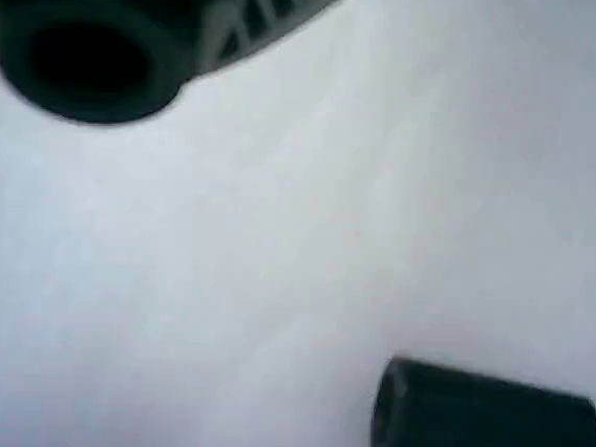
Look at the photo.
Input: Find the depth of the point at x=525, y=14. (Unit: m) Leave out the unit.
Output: 0.183
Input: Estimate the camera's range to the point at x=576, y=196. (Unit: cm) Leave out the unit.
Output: 21.0
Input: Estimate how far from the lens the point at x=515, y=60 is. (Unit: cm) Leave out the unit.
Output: 19.0
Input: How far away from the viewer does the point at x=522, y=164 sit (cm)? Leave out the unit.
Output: 20.5
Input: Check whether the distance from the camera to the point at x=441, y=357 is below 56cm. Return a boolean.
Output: true
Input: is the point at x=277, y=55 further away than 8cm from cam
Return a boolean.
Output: true
